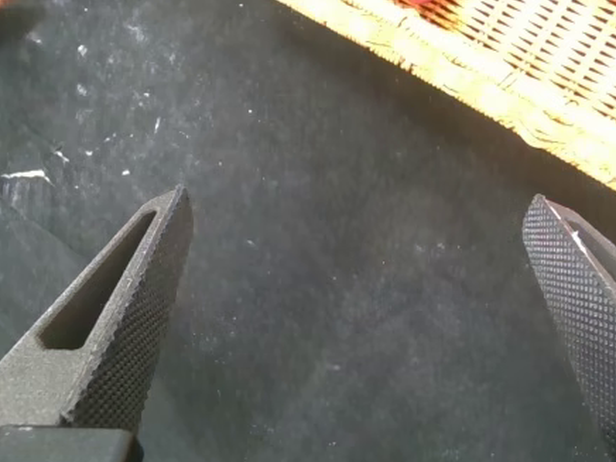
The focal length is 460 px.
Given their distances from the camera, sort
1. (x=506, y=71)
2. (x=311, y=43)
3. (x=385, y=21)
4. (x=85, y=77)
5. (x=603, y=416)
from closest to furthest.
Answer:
1. (x=603, y=416)
2. (x=506, y=71)
3. (x=385, y=21)
4. (x=311, y=43)
5. (x=85, y=77)

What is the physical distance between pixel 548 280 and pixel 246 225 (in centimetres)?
21.5

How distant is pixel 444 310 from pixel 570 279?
169 millimetres

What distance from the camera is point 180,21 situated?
320 millimetres

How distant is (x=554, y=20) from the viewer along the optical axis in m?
0.251

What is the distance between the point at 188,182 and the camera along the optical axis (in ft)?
1.033

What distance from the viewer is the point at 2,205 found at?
0.355m

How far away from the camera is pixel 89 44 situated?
34.0cm

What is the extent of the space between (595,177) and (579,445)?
0.147 m

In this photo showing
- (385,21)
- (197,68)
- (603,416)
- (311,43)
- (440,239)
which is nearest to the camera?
(603,416)

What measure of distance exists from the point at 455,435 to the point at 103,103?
0.322m

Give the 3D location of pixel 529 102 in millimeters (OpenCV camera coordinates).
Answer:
(100, -58, 203)

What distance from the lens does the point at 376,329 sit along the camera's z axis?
0.905 feet

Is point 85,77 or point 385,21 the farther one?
point 85,77

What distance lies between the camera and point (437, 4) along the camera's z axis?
26.8 cm

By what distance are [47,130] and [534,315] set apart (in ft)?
1.172

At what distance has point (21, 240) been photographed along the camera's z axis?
0.349m

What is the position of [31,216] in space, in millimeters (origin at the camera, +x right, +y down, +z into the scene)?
(-206, -11, 347)

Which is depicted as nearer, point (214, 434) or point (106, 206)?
point (214, 434)

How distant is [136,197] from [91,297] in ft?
0.798

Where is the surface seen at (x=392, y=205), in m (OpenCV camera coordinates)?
(0.051, -0.015, 0.276)

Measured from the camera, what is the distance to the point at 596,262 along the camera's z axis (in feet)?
0.312

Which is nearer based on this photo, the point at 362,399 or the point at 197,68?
the point at 362,399
